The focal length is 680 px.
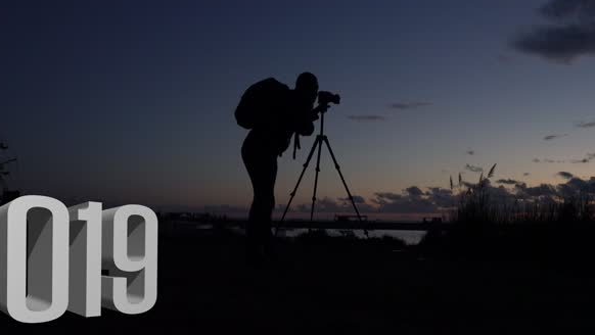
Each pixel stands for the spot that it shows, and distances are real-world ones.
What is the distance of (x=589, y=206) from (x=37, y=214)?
31.5ft

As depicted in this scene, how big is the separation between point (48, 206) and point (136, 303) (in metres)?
0.96

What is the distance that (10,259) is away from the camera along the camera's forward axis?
4.30 meters

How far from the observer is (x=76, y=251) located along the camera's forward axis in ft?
16.6

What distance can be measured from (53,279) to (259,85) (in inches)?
146

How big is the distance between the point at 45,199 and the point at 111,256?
2.17ft

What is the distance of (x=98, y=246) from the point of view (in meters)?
4.72

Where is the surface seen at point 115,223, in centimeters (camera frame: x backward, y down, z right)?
(-480, 40, -131)

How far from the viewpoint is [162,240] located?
45.7 feet

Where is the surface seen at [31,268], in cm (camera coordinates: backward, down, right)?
(-539, 81, -215)

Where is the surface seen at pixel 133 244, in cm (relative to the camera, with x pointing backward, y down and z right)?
(-537, 62, -131)

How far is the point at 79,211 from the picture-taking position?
4.68 m

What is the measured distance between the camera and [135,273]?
204 inches

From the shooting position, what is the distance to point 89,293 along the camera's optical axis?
4704mm

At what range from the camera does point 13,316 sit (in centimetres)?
421

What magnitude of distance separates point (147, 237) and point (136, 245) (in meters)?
0.41

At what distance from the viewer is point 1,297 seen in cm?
489
